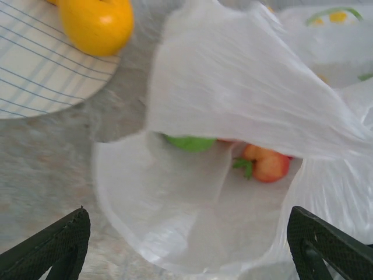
* **axial distance tip to the strawberry at pixel [268, 165]:** 156mm.
* **L/R of the strawberry at pixel [268, 165] w.r.t. gripper:** Right.
